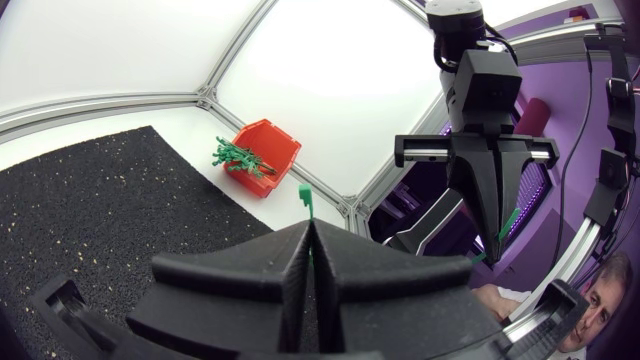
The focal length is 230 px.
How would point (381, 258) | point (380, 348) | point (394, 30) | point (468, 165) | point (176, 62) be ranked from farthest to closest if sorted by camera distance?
point (394, 30) → point (176, 62) → point (468, 165) → point (381, 258) → point (380, 348)

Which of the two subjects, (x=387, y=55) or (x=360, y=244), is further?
(x=387, y=55)

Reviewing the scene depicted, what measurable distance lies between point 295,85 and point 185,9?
1.478ft

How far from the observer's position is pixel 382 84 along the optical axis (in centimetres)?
72.0

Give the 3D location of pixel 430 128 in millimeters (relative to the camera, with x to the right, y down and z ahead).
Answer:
(419, -121, 710)

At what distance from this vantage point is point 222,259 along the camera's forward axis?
0.046 metres

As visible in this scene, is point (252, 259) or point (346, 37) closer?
point (252, 259)

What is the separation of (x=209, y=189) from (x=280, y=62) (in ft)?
1.720

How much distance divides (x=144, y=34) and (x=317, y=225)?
1.853ft

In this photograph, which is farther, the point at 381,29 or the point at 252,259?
the point at 381,29

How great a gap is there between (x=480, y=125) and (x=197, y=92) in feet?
2.747

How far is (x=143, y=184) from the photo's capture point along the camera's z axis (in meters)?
0.306

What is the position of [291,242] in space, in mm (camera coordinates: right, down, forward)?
(-6, 25, 70)

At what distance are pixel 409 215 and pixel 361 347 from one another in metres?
1.098

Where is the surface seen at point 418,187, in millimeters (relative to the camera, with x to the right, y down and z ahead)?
(929, 209, 1794)

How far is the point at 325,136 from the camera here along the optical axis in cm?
79.1

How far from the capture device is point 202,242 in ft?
1.014

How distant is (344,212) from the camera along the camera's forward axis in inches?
31.25

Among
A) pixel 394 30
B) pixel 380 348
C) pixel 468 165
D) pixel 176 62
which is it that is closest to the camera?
pixel 380 348

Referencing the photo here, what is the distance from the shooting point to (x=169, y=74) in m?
0.540

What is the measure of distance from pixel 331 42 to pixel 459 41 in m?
0.635

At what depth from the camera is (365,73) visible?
71.7 cm

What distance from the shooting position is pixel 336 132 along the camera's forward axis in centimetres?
78.3
